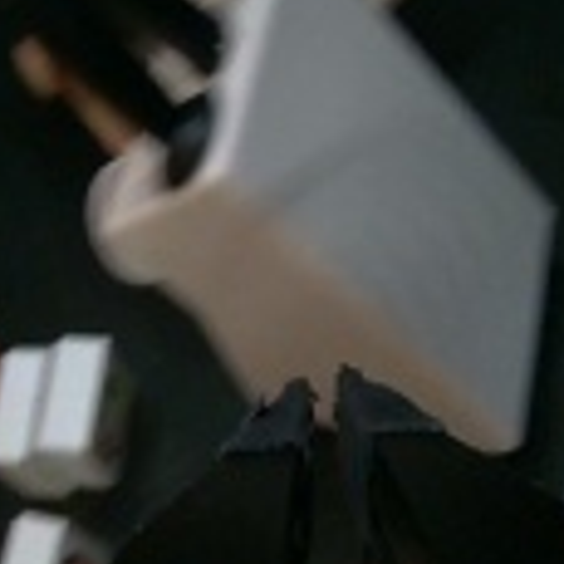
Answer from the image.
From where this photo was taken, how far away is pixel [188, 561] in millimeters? 84
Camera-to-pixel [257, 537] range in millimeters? 90
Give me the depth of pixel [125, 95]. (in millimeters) 225
